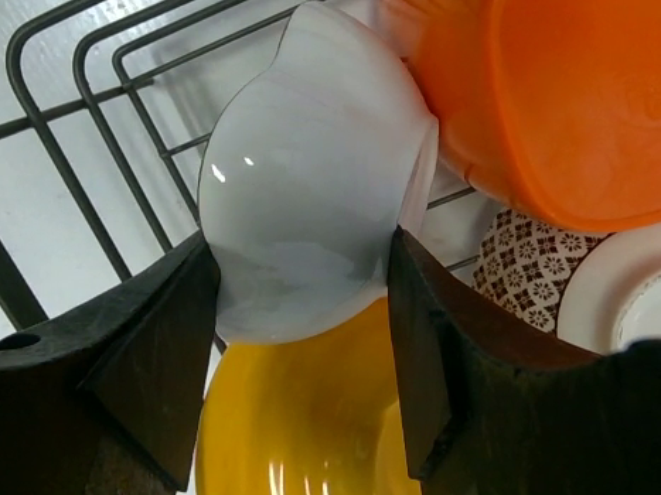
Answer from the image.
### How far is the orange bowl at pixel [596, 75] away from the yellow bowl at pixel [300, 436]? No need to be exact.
123mm

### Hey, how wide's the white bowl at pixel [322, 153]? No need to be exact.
48mm

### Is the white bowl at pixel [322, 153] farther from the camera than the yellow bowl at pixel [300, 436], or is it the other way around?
the yellow bowl

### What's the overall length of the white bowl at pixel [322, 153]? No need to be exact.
86mm

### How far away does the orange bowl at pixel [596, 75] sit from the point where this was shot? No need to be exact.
127mm

